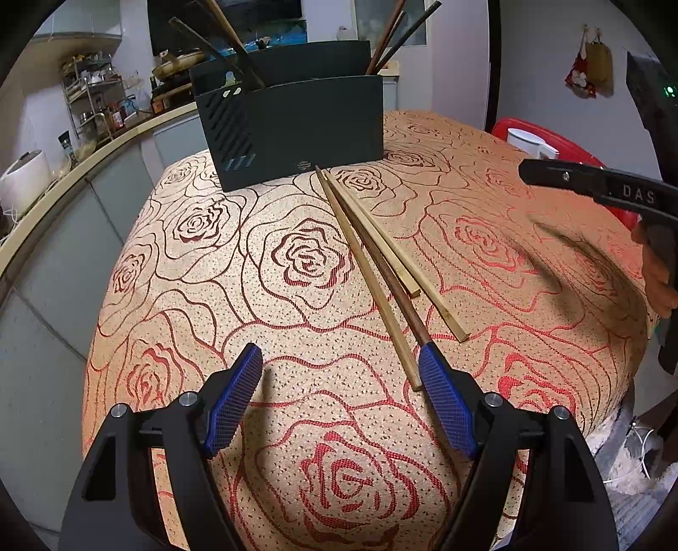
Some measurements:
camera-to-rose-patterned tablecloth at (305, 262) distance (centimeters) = 19
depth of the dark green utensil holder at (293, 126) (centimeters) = 25
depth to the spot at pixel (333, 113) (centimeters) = 25
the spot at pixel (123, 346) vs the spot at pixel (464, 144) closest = spot at pixel (123, 346)
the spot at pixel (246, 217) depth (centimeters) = 24
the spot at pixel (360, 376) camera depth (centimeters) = 13
